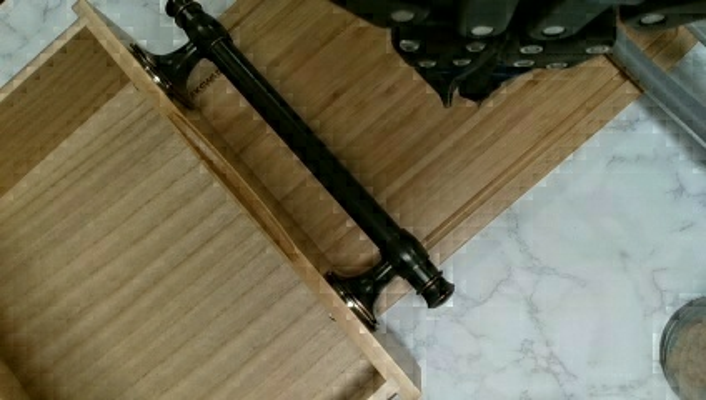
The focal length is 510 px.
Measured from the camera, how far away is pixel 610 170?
0.43m

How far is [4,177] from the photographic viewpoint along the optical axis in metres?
0.45

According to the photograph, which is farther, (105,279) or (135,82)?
(105,279)

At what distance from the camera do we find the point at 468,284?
43.3 centimetres

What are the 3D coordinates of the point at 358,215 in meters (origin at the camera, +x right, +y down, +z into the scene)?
(-0.002, 0.016, 0.377)

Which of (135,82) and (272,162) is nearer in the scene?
(135,82)

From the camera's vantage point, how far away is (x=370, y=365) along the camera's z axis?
41.8cm

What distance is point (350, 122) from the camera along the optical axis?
1.464 feet

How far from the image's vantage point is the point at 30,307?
451mm

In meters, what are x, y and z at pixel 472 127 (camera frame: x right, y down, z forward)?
(0.094, -0.057, 0.435)

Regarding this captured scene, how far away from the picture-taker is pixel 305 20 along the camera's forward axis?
461 millimetres

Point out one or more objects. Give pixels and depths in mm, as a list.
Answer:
- cutting board [467, 157]: 432 mm
- handle [317, 157]: 385 mm

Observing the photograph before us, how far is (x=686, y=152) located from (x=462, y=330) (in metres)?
0.24

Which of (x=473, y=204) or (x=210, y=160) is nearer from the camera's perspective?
(x=210, y=160)

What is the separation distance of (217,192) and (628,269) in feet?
1.15

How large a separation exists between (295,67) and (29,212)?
0.27 meters

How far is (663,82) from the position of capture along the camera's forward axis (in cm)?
40.0

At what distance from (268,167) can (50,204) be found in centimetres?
19.8
